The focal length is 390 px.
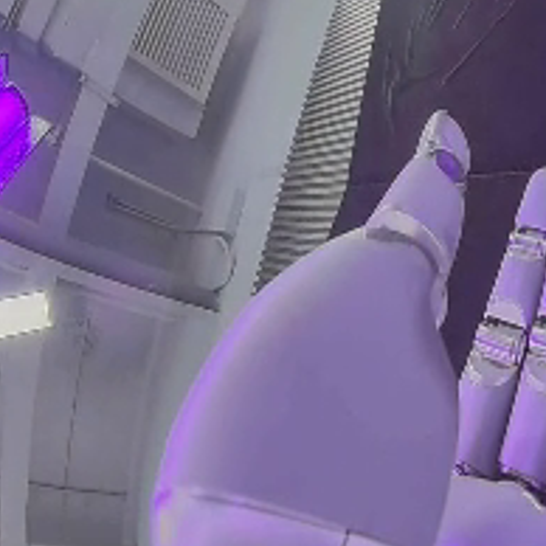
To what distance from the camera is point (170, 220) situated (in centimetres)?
227.4

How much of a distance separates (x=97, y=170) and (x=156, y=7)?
2.555ft

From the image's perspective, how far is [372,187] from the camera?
3.516ft

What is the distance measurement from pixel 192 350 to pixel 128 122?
1.063 metres

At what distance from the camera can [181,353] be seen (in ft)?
6.795

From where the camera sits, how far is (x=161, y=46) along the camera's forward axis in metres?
2.077

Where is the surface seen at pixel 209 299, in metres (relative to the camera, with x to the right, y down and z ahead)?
(-0.333, 0.109, 2.035)

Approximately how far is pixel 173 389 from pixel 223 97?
1.355 metres

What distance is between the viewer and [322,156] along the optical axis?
136.0 centimetres

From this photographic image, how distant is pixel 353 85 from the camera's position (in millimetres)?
1283

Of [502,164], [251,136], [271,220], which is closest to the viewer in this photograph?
[502,164]

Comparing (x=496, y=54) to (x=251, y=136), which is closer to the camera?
(x=496, y=54)

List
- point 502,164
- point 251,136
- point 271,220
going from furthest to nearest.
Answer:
point 251,136, point 271,220, point 502,164

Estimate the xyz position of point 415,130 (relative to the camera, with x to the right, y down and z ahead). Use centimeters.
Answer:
(37.7, -31.9, 96.4)

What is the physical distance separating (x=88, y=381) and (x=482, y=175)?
184.2 centimetres

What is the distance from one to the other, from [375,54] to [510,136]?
2.103ft

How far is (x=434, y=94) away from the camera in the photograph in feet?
3.046

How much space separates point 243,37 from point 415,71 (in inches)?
60.46

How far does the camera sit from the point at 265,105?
2.022 metres

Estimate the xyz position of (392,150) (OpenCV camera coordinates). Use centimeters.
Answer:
(33.3, -28.6, 103.2)

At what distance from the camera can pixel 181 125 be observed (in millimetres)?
2217

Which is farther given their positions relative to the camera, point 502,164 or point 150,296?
point 150,296
